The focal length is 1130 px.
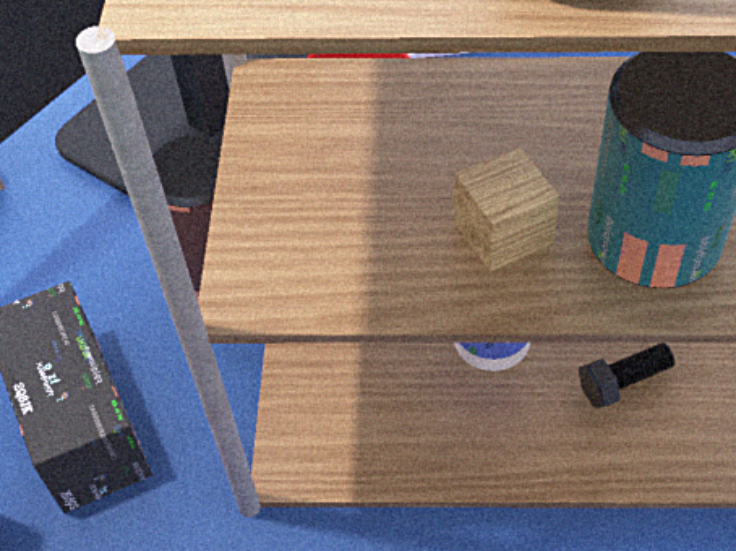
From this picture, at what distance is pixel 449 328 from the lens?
588 millimetres

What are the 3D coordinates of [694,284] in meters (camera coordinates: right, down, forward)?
(0.174, 0.005, 0.596)

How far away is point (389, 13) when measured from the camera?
438 mm

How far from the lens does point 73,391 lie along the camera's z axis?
0.740 m

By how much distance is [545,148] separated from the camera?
2.168 ft

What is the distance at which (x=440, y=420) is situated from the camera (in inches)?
30.74

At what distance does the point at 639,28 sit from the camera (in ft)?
1.396

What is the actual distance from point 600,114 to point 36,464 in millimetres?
407

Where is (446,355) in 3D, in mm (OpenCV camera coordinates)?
(57, 58, 813)

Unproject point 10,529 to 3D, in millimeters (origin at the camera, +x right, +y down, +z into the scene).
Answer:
(-238, 169, 759)

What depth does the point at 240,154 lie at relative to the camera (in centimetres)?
67.1

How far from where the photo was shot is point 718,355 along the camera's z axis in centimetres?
79.9

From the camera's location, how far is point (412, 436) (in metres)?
0.774
